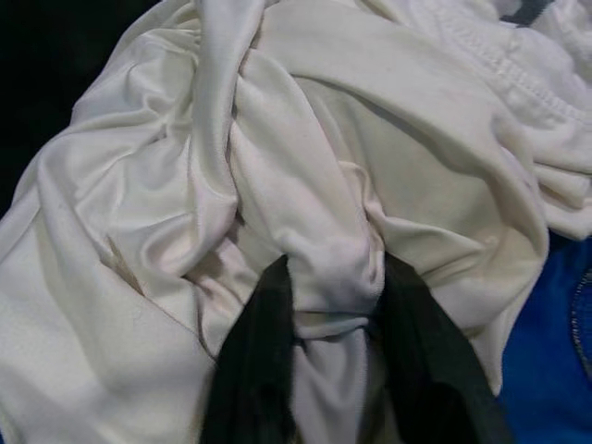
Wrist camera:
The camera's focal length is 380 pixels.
Input: Tell me the distance from the viewpoint to the surface at (470, 191).
Output: 9.5 centimeters
Input: I want to know how far the surface at (163, 190) is from the camera.
Output: 10.6 centimeters
Input: At which pixel can you see a white garment, and how far away, in cm? Don't guess: give 'unknown' if it isn't shown.
Output: (318, 231), 9.3 centimeters
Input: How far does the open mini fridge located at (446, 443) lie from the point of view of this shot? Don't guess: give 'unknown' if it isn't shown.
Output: unknown
